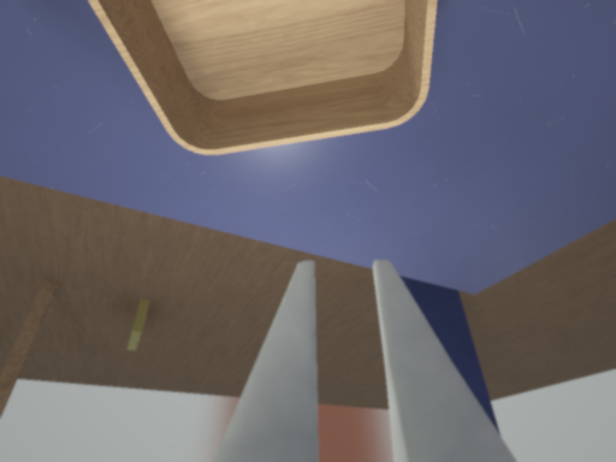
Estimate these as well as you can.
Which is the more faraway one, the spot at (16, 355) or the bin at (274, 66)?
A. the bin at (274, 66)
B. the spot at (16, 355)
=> B. the spot at (16, 355)
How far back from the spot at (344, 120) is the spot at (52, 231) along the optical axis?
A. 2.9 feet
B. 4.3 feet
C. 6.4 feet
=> B. 4.3 feet
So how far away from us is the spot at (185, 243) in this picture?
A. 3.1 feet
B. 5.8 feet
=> B. 5.8 feet
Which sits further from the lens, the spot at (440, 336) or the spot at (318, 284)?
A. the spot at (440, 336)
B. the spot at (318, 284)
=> B. the spot at (318, 284)
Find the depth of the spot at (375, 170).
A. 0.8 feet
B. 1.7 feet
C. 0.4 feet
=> B. 1.7 feet
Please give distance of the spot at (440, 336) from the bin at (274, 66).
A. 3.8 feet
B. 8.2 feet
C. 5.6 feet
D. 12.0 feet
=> C. 5.6 feet
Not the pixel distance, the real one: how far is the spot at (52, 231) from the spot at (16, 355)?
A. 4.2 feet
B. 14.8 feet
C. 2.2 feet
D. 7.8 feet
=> C. 2.2 feet
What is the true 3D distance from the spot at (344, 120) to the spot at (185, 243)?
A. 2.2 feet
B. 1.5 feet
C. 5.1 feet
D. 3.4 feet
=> C. 5.1 feet
